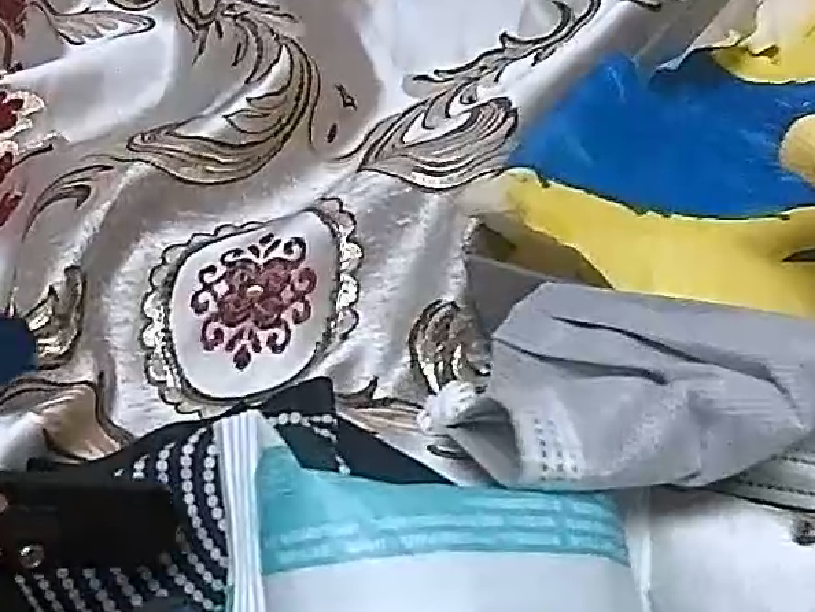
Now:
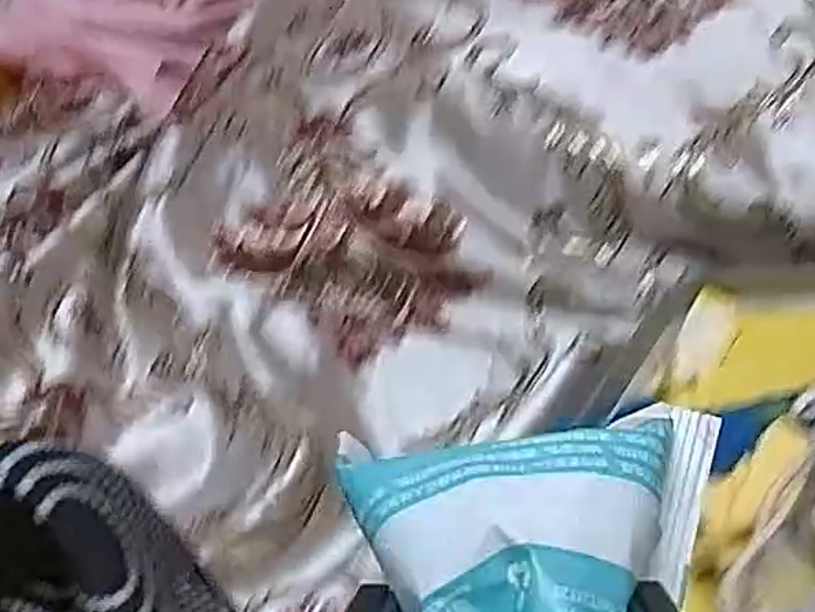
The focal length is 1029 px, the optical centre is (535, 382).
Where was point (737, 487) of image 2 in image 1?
out of view
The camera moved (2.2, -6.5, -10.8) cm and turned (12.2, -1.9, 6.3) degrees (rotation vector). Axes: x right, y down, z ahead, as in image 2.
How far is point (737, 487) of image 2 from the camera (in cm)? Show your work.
Match in image 1: out of view, so can't triangulate
Estimated depth ≈ 41.4 cm
